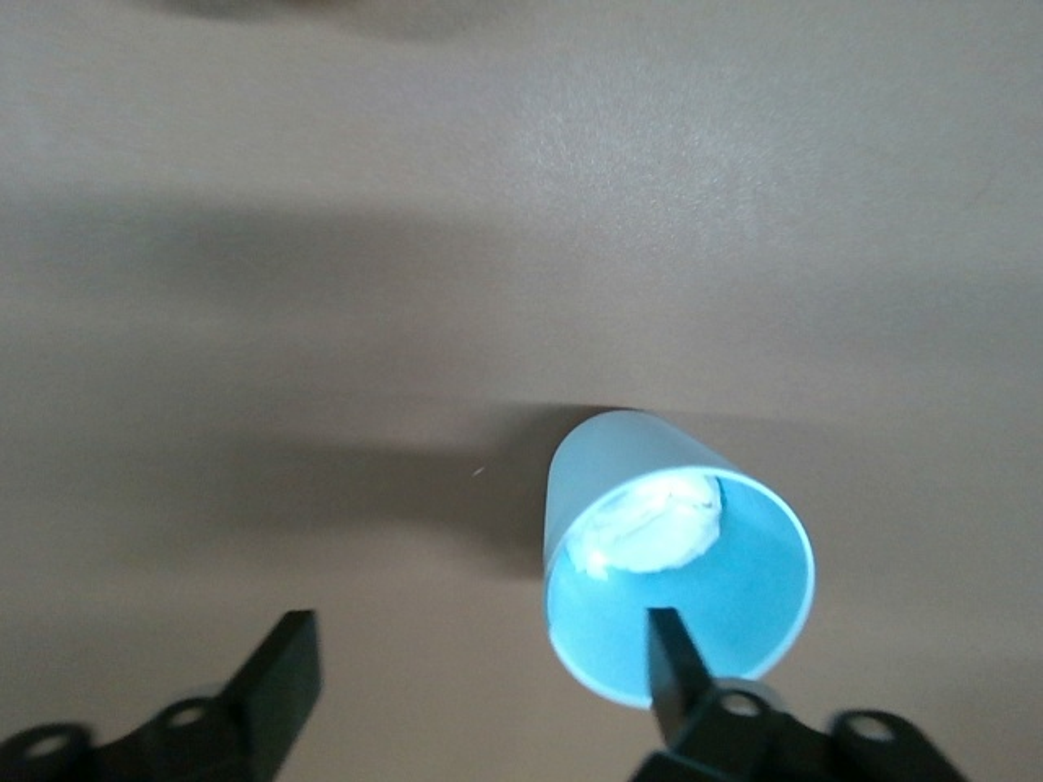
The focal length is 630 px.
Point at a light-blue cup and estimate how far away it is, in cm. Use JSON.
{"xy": [743, 590], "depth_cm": 20.8}
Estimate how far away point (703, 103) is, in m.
0.210
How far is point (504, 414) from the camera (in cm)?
23.8
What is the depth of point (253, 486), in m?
0.240
